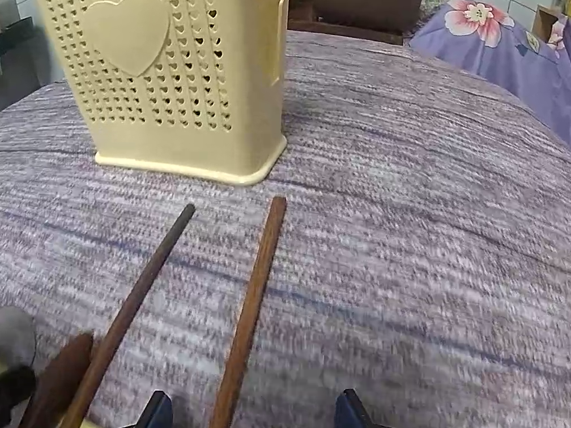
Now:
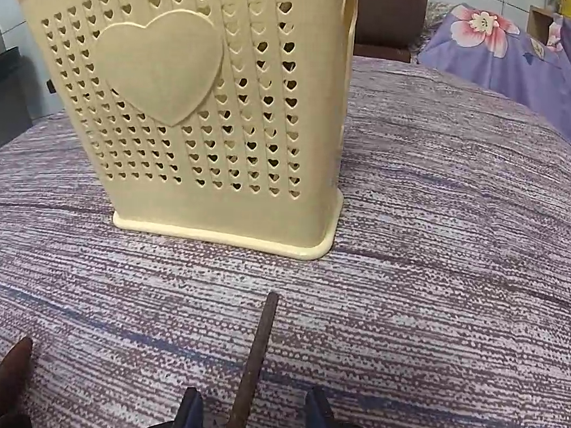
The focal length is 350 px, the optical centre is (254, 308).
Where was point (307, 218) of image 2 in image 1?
[240, 150]
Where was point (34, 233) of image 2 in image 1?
[30, 170]
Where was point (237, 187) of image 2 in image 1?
[185, 124]
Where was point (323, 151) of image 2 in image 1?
[245, 94]
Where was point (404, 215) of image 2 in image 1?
[339, 158]
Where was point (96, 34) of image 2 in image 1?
[84, 9]
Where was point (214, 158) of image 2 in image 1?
[167, 101]
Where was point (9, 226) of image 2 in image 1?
[10, 167]
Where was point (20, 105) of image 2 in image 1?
[30, 72]
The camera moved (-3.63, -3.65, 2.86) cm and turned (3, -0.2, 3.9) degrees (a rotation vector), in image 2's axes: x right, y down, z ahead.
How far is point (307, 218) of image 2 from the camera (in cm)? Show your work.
Match in image 1: (240, 150)
Lens distortion: too large to triangulate
Depth by eye: about 15.1 cm
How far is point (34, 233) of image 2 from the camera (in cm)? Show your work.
Match in image 1: (30, 170)
Lens distortion: too large to triangulate
Depth by eye: about 20.8 cm
